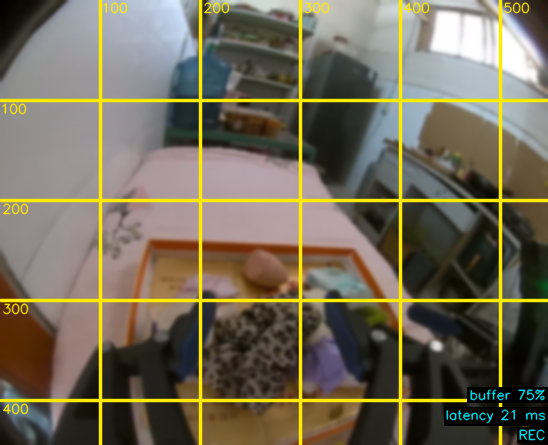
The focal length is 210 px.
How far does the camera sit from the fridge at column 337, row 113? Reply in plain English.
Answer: The photo places the fridge at column 337, row 113 at a depth of 180.3 cm.
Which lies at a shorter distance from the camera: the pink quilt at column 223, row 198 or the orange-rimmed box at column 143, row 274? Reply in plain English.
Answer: Depth-wise, of the pink quilt at column 223, row 198 and the orange-rimmed box at column 143, row 274, the nearer is the orange-rimmed box.
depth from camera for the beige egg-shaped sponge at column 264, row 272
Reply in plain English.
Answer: In this image, the depth of the beige egg-shaped sponge at column 264, row 272 is roughly 23.7 cm.
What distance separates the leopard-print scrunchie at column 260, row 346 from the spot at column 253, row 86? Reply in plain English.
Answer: The direct distance between the leopard-print scrunchie at column 260, row 346 and the spot at column 253, row 86 works out to 234.9 cm.
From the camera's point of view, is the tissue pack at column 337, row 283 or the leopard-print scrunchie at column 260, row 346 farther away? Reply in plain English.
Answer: Comparing the leopard-print scrunchie at column 260, row 346 with the tissue pack at column 337, row 283, the object at greater depth is the tissue pack.
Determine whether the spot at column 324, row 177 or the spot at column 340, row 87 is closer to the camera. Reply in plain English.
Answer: Comparing the spot at column 324, row 177 and the spot at column 340, row 87, the smaller distance from the camera belongs to the spot at column 340, row 87.
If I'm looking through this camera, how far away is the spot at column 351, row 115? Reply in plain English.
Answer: The distance between the lens and the spot at column 351, row 115 is 184.7 cm.
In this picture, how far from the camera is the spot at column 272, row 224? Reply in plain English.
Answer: In camera coordinates, the spot at column 272, row 224 has a depth of 37.5 cm.
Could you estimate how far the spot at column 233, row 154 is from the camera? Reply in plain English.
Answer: Relative to the camera, the spot at column 233, row 154 sits at a depth of 57.8 cm.
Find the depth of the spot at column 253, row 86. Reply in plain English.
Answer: From where the picture was taken, the spot at column 253, row 86 is about 177.4 cm away.
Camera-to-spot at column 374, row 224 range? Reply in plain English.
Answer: In camera coordinates, the spot at column 374, row 224 has a depth of 149.7 cm.
